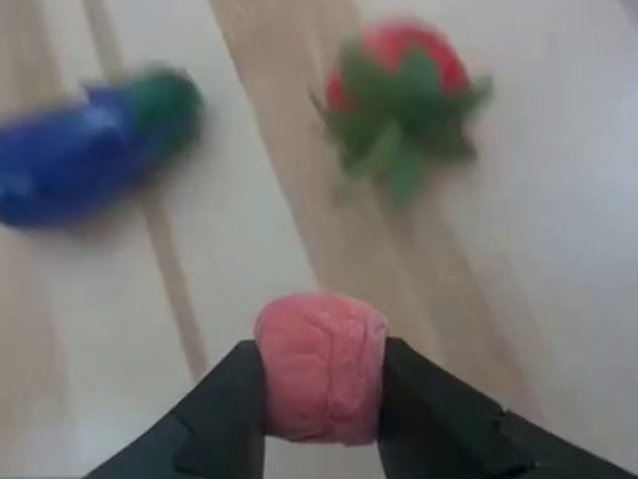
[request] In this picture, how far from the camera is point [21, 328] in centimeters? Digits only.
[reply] 17.8
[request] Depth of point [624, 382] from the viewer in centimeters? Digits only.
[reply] 12.1
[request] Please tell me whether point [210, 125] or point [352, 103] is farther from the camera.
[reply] point [210, 125]
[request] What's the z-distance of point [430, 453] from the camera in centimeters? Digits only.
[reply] 7.5
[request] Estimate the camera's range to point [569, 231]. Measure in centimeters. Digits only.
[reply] 13.0
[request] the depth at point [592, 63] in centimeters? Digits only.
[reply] 13.6
